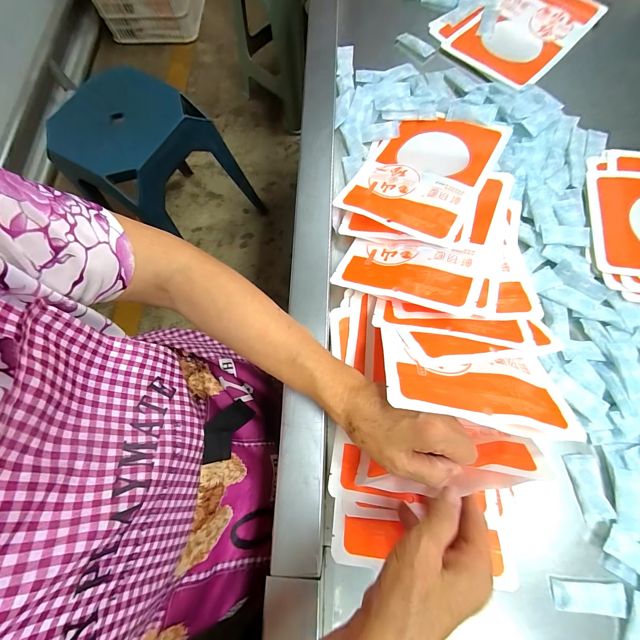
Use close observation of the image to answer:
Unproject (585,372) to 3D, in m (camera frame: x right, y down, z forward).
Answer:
(0.318, 0.063, 0.355)

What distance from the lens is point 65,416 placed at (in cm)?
19.4

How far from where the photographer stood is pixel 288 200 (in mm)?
1168

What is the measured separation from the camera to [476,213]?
383 millimetres

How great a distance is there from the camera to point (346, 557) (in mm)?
283

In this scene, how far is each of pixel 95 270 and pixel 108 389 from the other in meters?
0.09

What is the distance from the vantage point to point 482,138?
439 millimetres

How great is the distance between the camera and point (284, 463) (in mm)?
294

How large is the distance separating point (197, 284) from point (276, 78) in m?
1.26

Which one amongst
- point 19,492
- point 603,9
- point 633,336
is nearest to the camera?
point 19,492

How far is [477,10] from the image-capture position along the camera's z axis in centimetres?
53.6

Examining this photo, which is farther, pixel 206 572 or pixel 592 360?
pixel 592 360

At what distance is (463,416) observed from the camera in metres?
0.24

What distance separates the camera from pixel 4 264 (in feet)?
0.57

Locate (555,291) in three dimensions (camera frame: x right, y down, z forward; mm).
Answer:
(311, -38, 391)

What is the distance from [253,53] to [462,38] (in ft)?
3.74

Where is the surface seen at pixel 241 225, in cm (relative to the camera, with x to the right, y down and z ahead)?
(-31.4, -37.9, 119.5)

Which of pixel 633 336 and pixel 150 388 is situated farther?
pixel 633 336

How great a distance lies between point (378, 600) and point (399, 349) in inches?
7.54

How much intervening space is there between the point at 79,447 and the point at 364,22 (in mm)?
915

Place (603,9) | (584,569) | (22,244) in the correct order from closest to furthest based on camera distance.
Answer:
(22,244)
(584,569)
(603,9)

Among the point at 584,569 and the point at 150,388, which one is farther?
the point at 584,569

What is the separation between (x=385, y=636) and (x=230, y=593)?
0.818 feet
